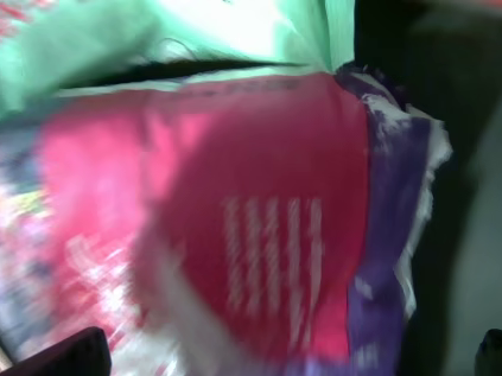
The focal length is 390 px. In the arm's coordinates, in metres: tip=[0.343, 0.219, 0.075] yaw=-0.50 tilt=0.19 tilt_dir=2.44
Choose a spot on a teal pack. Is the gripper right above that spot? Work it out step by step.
Teal pack: at (35, 46)
Going straight down, the gripper lands at: (285, 350)
Error right in the picture ≈ -0.068 m
Error up in the picture ≈ 0.069 m
Picture right, in the arm's axes = (cos(yaw), sin(yaw)) = (cos(-0.50), sin(-0.50)) = (0.878, -0.479)
Picture up, in the arm's axes = (-sin(yaw), cos(yaw)) = (0.479, 0.878)
Move = error right × picture right + error up × picture up = -0.068 × (0.878, -0.479) + 0.069 × (0.479, 0.878) = (-0.027, 0.093) m
New position = tip + move = (0.343, 0.219) + (-0.027, 0.093) = (0.316, 0.312) m
Distance to move = √((-0.027)² + 0.093²) = 0.097 m
Lined up (within 0.02 m)? 0.097 ≥ 0.02, so no
